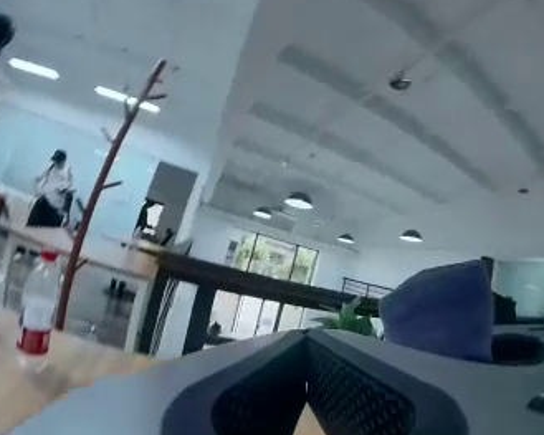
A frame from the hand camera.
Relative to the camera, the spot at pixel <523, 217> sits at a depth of 4.14 metres.
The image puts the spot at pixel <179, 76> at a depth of 4.06 metres.
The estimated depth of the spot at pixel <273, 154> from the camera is 5.62 metres.
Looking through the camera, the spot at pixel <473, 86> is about 2.26 metres away.
